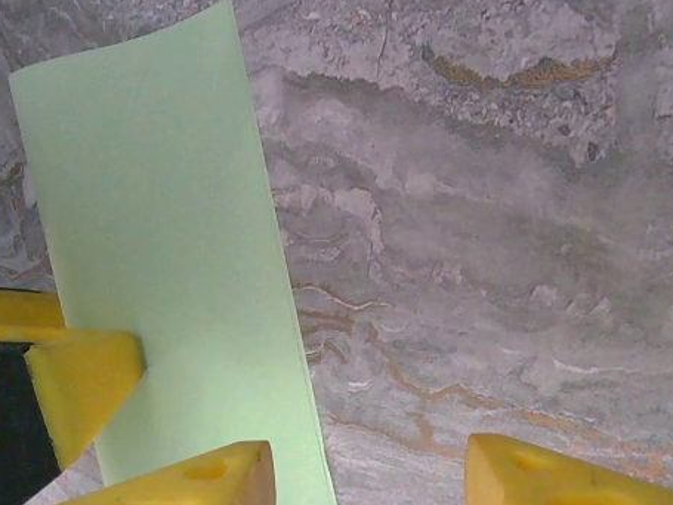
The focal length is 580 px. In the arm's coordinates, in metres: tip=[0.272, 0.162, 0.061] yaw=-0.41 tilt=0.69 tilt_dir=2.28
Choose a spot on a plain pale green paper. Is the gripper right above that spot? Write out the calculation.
Plain pale green paper: at (141, 134)
Going straight down, the gripper lands at: (493, 375)
Error right in the picture ~ -0.122 m
Error up in the picture ~ 0.057 m
Picture right, in the arm's axes = (cos(yaw), sin(yaw)) = (cos(-0.41), sin(-0.41)) = (0.917, -0.399)
Picture up, in the arm's axes = (-sin(yaw), cos(yaw)) = (0.399, 0.917)
Move = error right * picture right + error up * picture up = -0.122 * (0.917, -0.399) + 0.057 * (0.399, 0.917) = (-0.089, 0.101) m
Target = tip + move = (0.272, 0.162) + (-0.089, 0.101) = (0.183, 0.263) m
Length of the move = sqrt((-0.089)**2 + 0.101**2) = 0.135 m
Lined up (within 0.02 m)? 0.135 >= 0.02, so no
